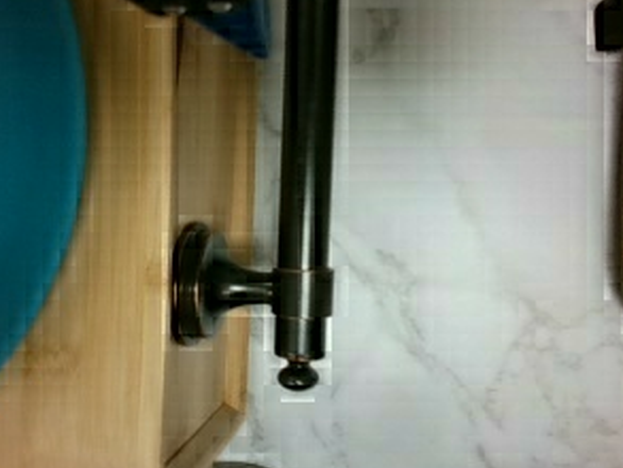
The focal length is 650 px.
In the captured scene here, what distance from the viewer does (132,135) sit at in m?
0.22

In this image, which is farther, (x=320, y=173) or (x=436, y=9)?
(x=436, y=9)

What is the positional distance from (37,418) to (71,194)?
0.08m

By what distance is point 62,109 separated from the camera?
8.23 inches

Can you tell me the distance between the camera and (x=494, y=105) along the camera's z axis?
0.33 meters

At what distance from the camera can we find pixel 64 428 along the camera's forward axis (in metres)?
0.23

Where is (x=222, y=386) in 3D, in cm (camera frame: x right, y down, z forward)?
(-4.4, 7.6, 32.7)

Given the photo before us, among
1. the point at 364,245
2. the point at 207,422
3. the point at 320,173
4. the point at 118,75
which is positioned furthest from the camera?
the point at 364,245

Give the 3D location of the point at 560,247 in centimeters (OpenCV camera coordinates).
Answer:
(12.2, 0.7, 32.6)

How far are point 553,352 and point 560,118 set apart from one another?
115 millimetres

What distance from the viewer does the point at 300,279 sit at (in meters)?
0.25

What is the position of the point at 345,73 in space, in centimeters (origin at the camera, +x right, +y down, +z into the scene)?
(1.8, -8.3, 34.0)

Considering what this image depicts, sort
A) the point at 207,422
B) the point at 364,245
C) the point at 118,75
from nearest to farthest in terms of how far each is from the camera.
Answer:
1. the point at 118,75
2. the point at 207,422
3. the point at 364,245

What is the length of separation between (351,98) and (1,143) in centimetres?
17.7

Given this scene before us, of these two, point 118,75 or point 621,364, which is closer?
point 118,75

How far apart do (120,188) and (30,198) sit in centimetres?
2.9

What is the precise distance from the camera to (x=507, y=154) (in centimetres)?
32.8

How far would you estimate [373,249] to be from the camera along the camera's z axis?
13.43 inches

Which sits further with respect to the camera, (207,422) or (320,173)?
(207,422)

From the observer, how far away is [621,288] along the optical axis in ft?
1.05

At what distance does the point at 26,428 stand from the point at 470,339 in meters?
0.21

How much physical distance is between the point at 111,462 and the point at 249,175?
163 mm

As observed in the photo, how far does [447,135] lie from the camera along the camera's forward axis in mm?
333
